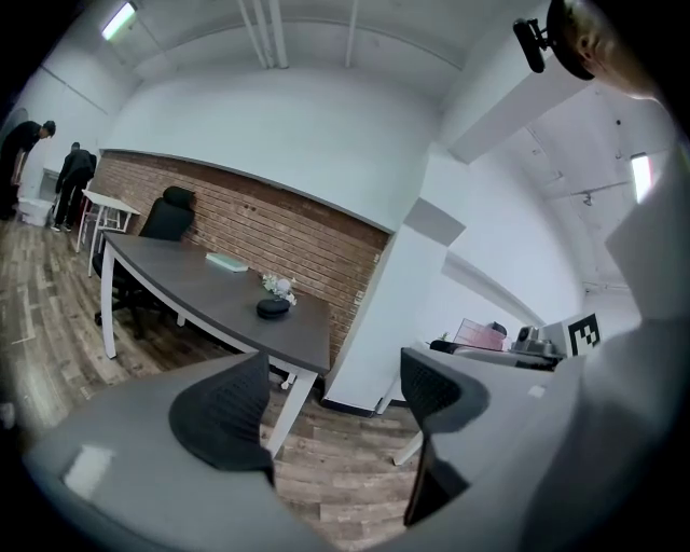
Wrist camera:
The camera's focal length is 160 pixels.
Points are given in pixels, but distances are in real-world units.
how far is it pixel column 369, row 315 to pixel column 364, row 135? 138.3 cm
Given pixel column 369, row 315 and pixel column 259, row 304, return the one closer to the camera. Pixel column 259, row 304
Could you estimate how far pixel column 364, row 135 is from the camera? 106.4 cm
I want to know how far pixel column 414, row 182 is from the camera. 103.3 cm
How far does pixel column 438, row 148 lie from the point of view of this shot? 90.9 cm
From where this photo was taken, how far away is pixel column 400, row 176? 110.2 cm
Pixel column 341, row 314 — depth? 122.8 cm
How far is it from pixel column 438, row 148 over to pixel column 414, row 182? 33.5 cm
